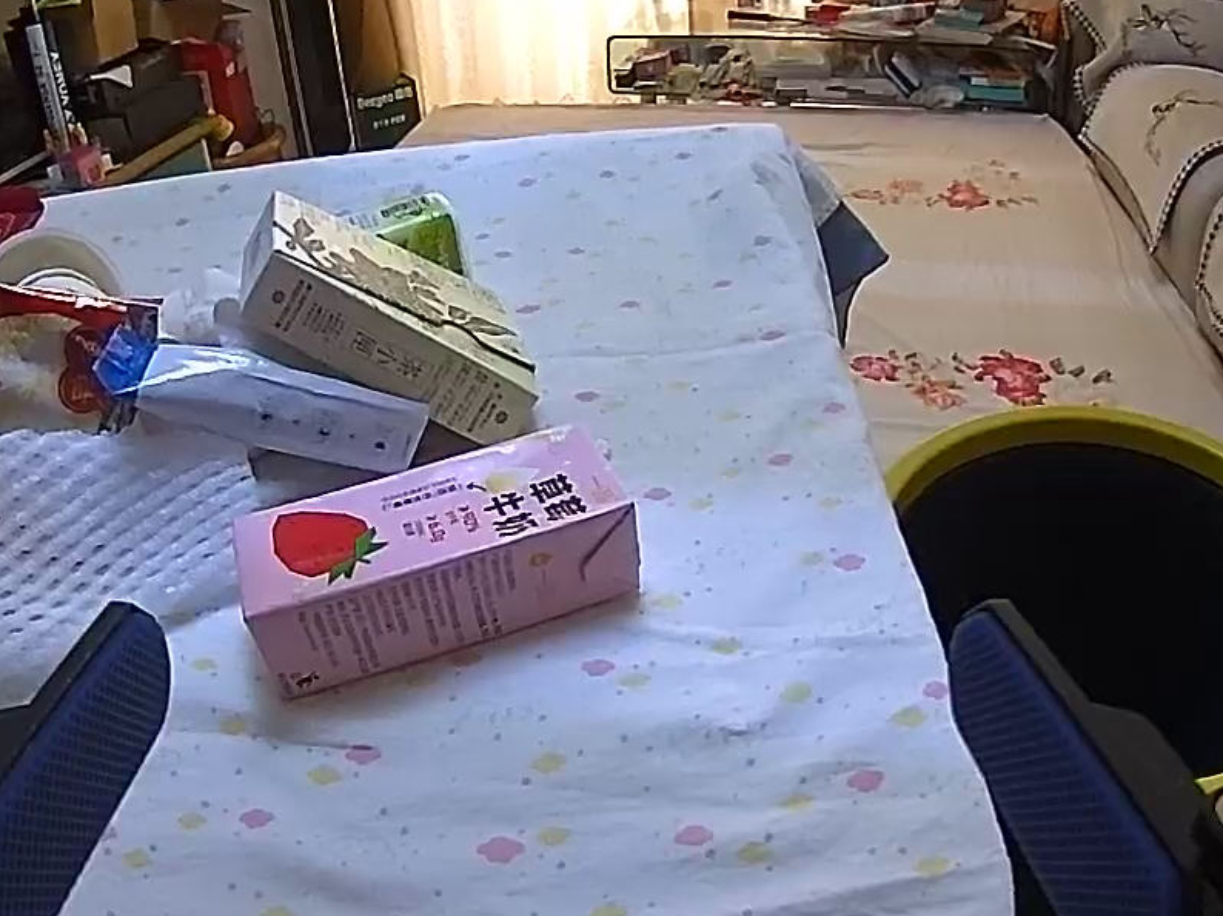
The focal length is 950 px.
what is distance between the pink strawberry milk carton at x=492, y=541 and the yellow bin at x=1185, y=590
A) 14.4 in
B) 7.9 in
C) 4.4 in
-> A)
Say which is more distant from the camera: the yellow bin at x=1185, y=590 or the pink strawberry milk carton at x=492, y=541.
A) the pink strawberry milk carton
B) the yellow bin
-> B)
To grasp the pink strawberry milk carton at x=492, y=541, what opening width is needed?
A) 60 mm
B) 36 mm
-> A)
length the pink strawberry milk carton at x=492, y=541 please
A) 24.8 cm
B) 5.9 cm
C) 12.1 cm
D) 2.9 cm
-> C)
